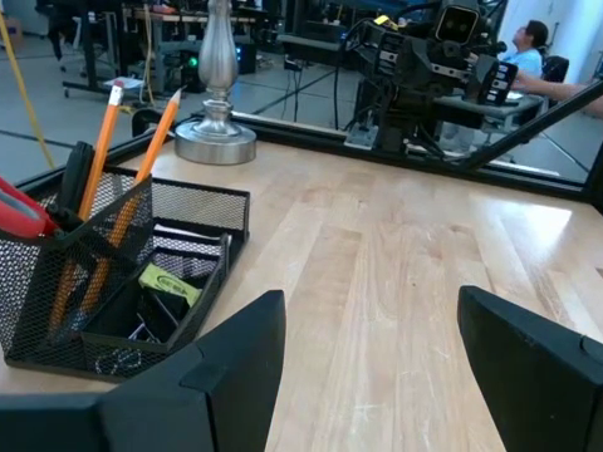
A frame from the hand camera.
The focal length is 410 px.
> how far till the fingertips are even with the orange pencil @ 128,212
19.1 cm
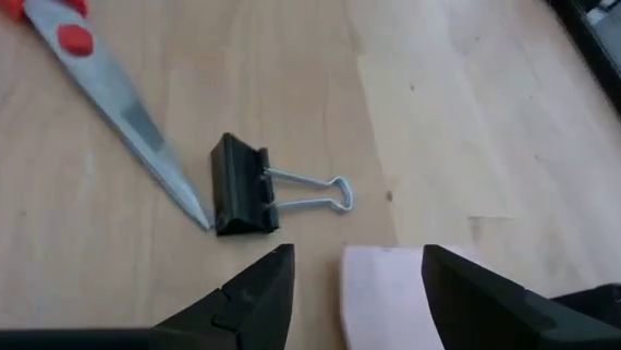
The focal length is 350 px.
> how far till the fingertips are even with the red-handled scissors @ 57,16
4.7 cm
